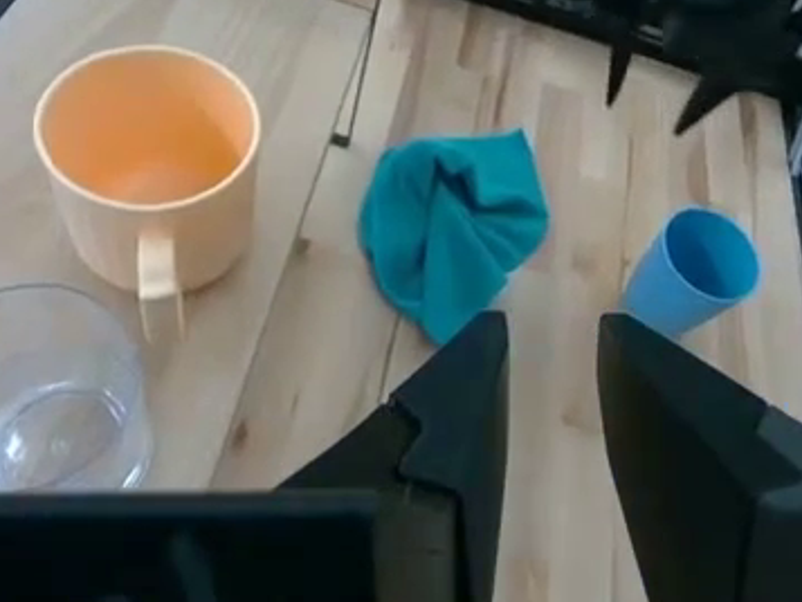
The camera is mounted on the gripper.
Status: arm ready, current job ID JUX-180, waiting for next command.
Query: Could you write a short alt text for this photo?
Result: A black robot gripper over a wooden table with a peach mug, a clear container, a teal cloth and a blue cup.
Query: Advance the TCP 0.1 m along its approach direction: would it remain short of the orange mug at x=149, y=160? Format: JSON
Result: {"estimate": true}
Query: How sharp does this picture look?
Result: Slightly soft and blurry
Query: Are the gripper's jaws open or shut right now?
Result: The gripper is open, with a clear gap between its two black jaws.
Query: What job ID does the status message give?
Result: JUX-180
Query: Could you work out how far sideways the hand must move to line up with the orange mug at x=149, y=160 (meters)? Format: JSON Use signs: + is right.
Result: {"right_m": -0.187}
